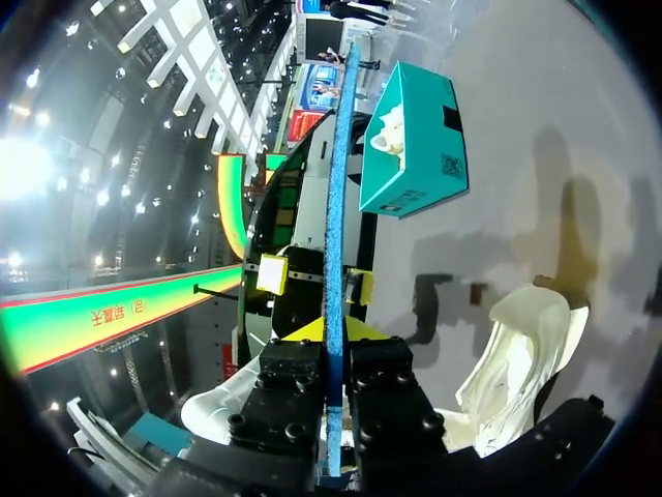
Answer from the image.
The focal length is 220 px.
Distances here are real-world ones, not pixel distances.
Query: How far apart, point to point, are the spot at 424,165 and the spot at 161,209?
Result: 5.95 meters.
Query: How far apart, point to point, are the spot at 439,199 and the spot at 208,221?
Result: 6.84 meters.
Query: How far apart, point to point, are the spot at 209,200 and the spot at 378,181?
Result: 6.51 meters.
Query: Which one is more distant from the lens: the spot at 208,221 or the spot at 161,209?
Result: The spot at 208,221.
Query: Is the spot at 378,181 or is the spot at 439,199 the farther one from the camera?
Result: The spot at 378,181.
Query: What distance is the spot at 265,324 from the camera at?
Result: 2.46 meters.
